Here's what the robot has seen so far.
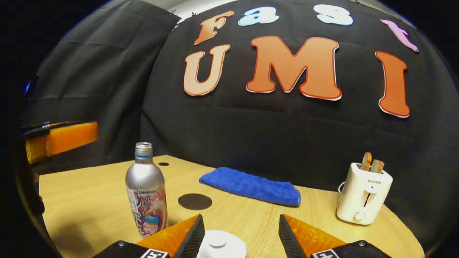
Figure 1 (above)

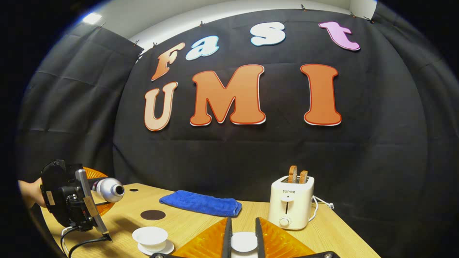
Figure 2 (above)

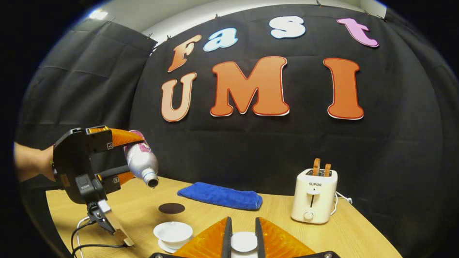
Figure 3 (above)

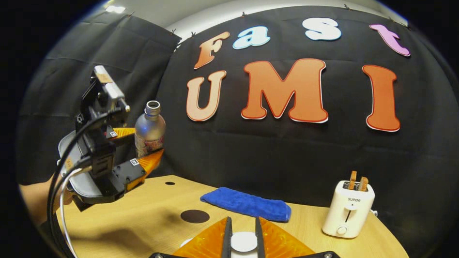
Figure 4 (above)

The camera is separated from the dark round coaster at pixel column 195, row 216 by 41.4 centimeters.
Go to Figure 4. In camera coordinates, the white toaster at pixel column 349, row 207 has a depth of 23.6 centimeters.
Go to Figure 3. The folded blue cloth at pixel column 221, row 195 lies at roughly 56.1 centimeters from the camera.
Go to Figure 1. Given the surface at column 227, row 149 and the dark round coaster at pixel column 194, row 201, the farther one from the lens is the surface at column 227, row 149.
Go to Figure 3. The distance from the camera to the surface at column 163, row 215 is 38.6 centimeters.
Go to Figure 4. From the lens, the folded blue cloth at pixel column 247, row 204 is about 50.1 centimeters away.
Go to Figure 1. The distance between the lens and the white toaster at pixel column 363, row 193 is 22.3 centimeters.
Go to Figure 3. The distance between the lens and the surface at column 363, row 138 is 40.5 centimeters.
